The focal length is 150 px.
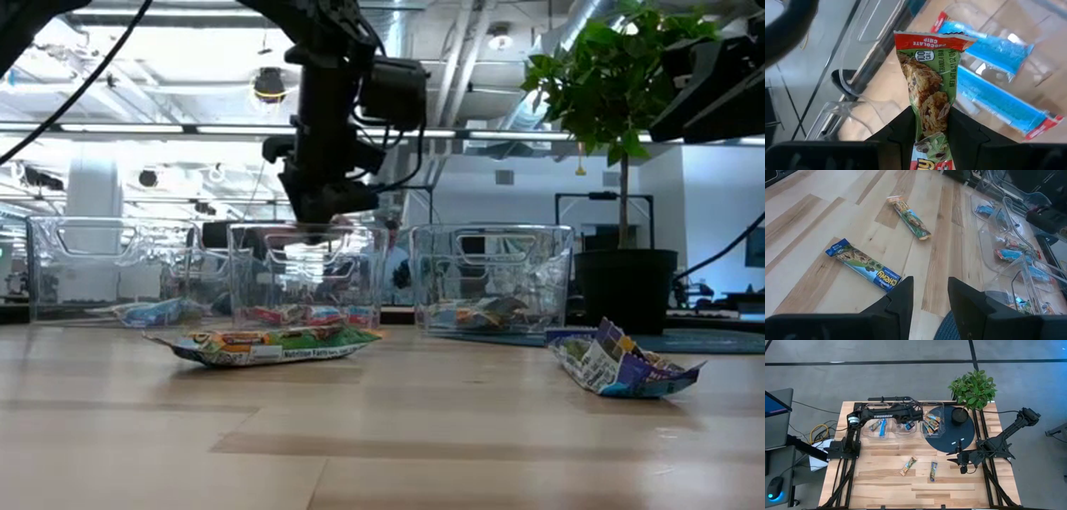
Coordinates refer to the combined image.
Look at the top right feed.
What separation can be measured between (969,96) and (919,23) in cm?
13.6

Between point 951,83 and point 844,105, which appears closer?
point 951,83

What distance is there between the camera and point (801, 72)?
8.696 ft

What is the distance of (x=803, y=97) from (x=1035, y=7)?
3.275 m

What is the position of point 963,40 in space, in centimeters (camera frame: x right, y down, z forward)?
(2.8, -2.8, 9.2)

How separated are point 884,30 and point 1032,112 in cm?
23.0

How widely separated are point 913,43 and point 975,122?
56 millimetres

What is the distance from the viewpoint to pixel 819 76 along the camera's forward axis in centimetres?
229.9

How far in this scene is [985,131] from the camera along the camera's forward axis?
0.067 meters

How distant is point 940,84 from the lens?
88 millimetres

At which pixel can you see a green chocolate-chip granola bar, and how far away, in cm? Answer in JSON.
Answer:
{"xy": [927, 84], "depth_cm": 8.6}

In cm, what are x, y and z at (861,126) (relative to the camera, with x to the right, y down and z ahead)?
(-11.7, 8.5, 32.5)

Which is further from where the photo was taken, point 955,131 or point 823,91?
point 823,91

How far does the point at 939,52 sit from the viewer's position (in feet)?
0.303

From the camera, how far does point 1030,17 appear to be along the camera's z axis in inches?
6.41

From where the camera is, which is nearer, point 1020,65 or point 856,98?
point 1020,65

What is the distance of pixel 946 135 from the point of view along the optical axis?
9.0 centimetres

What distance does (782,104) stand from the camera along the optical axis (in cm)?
320.1
